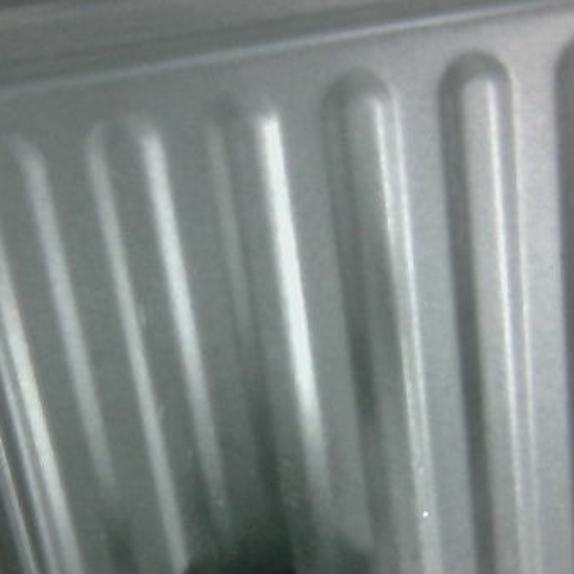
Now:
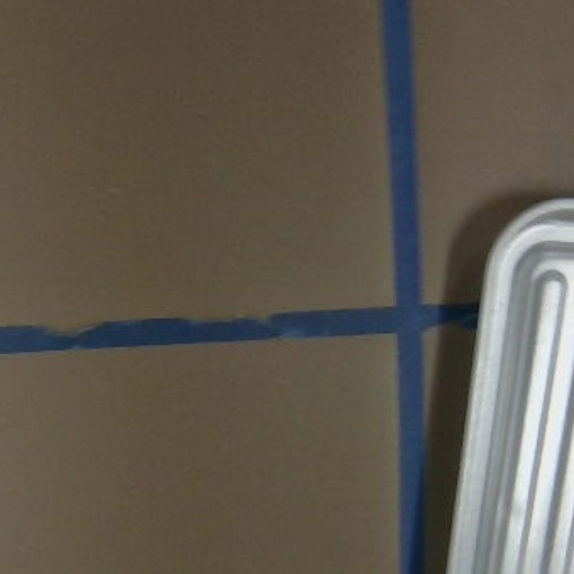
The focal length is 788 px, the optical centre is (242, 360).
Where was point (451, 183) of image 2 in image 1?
out of view
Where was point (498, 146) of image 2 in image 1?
out of view
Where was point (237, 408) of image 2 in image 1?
out of view
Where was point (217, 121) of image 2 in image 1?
out of view
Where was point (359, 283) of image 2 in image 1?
out of view
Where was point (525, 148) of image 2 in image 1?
out of view
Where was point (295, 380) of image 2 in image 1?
out of view
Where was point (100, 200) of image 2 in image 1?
out of view
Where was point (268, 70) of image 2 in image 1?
out of view
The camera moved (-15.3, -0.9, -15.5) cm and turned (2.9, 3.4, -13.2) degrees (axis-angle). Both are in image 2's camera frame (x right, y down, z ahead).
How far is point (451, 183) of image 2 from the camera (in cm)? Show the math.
Match in image 1: out of view, so can't triangulate
Estimated depth ≈ 27.9 cm
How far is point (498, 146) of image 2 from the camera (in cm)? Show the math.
Match in image 1: out of view, so can't triangulate
Estimated depth ≈ 27.7 cm
